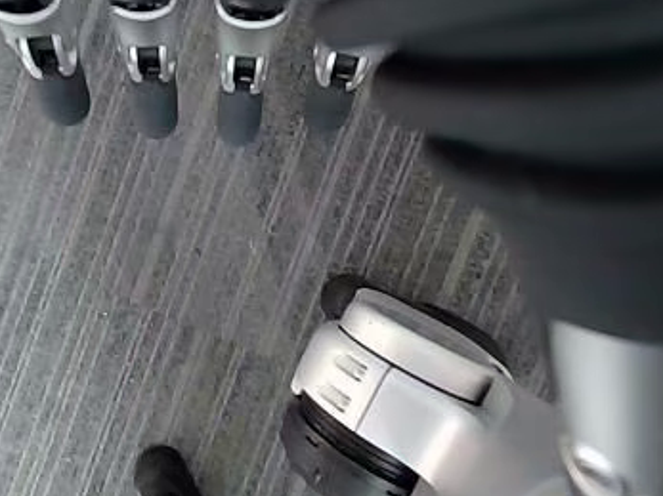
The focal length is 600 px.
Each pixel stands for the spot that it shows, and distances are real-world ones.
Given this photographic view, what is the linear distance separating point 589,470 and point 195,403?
58.3cm

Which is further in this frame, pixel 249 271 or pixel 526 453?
pixel 249 271

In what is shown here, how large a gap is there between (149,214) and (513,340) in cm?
41.1

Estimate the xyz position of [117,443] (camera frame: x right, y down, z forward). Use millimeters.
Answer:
(-243, 224, 658)

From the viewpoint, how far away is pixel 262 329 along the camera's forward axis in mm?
652

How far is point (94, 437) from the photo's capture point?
2.158 ft

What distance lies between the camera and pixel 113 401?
2.153 feet

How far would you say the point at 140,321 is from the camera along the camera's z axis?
65.3 centimetres

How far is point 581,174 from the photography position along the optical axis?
80 millimetres

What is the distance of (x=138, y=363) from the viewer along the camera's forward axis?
655mm

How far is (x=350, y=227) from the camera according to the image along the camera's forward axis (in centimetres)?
64.8

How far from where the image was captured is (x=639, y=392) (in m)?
0.107

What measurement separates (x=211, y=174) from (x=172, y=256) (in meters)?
0.102

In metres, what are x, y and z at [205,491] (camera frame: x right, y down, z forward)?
(-0.141, 0.273, 0.659)

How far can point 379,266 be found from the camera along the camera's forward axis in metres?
0.648

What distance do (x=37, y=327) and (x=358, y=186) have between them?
1.310ft

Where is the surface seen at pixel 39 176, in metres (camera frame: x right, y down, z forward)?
(-0.333, -0.082, 0.645)

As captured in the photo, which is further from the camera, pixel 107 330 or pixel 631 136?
pixel 107 330

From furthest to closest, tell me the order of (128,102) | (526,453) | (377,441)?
(128,102) → (377,441) → (526,453)

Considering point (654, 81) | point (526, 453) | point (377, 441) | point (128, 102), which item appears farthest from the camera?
point (128, 102)

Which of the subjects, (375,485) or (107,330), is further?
(107,330)

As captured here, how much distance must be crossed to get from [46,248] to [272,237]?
261mm

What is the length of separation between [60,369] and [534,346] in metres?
0.518
